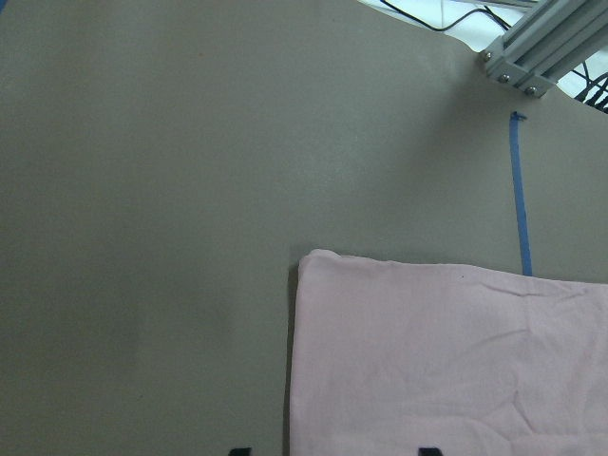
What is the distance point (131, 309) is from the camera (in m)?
0.23

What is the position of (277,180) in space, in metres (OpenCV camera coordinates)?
(-0.017, -0.033, 0.291)

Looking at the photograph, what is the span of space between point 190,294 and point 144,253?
3.4 cm

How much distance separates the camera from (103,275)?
232mm

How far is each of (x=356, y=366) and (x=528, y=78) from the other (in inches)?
12.29

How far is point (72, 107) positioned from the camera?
0.26m

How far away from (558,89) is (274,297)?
1.248 ft

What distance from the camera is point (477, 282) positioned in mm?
322

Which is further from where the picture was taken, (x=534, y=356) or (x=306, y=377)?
(x=534, y=356)

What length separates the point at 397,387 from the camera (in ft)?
0.89

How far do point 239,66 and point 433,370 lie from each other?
0.24 meters

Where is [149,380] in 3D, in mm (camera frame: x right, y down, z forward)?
(-78, 75, 222)

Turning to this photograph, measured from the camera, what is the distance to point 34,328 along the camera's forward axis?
21.2 centimetres

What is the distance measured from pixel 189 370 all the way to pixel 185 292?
4.1 centimetres

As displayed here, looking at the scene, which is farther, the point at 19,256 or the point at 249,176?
the point at 249,176

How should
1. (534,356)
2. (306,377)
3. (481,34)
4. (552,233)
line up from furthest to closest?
(481,34) → (552,233) → (534,356) → (306,377)

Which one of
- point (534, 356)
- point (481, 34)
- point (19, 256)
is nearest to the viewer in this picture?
point (19, 256)

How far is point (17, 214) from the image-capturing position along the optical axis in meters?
0.23

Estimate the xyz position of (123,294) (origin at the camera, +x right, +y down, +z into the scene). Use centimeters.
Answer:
(-9.5, 3.3, 23.2)

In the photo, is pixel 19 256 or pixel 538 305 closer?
pixel 19 256

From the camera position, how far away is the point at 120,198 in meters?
0.25

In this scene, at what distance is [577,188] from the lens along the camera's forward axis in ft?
1.33

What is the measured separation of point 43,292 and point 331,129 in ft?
0.69
